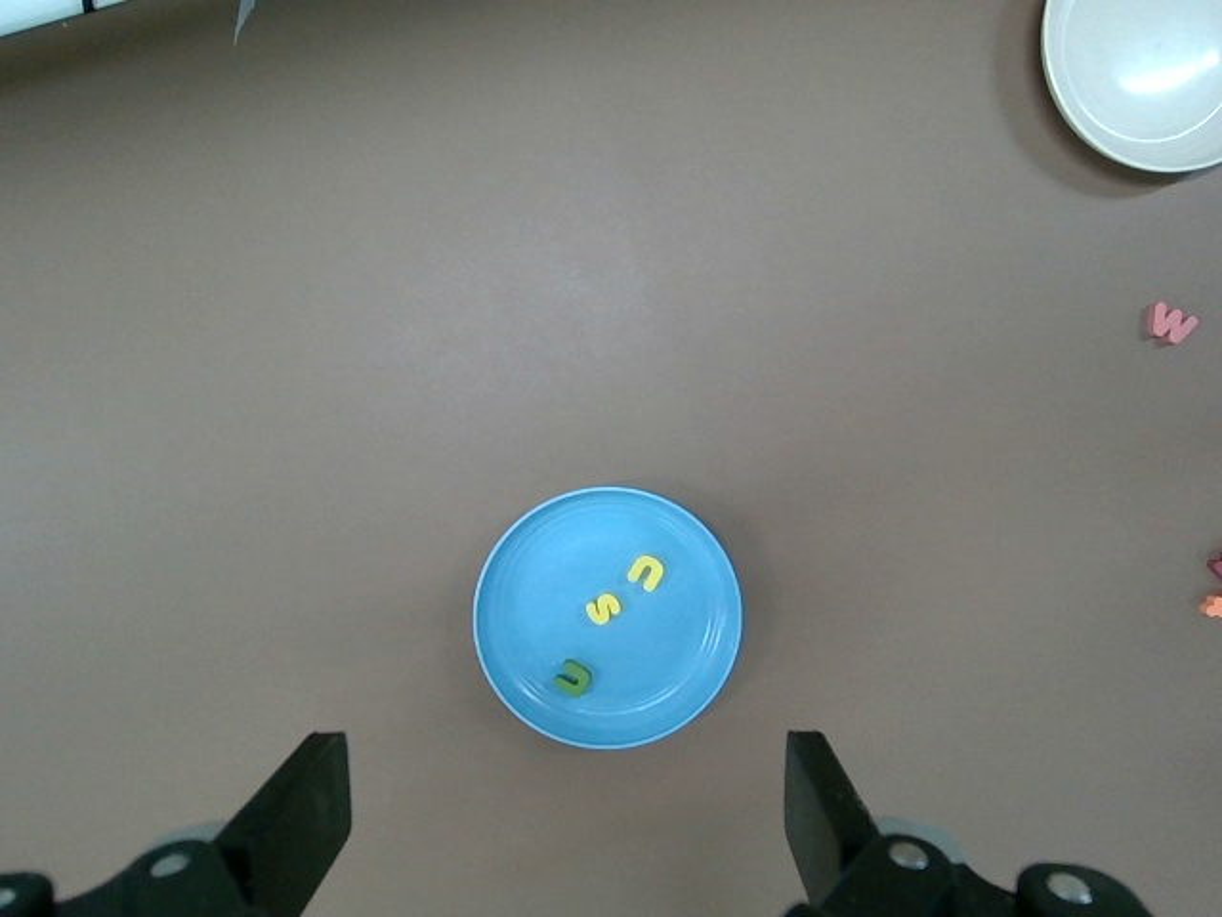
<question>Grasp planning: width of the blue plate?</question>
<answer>0.197 metres.</answer>
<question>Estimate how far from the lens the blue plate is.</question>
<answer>0.566 metres.</answer>
